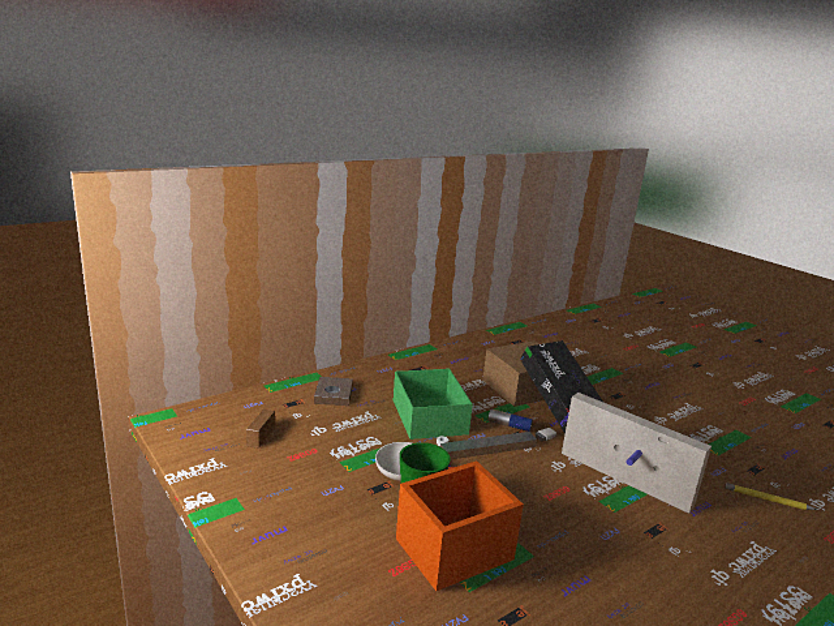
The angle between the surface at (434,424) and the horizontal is 90 deg.
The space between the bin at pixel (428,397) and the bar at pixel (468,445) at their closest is 3.3 cm.
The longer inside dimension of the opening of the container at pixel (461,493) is 9.6 cm.
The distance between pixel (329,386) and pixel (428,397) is 17.2 cm.
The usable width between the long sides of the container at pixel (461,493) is 7.9 cm.
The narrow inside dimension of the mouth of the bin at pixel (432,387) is 9.3 cm.
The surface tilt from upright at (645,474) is 0 deg.
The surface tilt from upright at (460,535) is 0 deg.
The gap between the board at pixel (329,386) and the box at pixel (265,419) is 9.3 cm.
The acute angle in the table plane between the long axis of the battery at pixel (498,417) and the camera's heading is 71 deg.
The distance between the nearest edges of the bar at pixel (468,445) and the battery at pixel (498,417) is 1.5 cm.
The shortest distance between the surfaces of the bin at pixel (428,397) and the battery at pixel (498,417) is 4.2 cm.
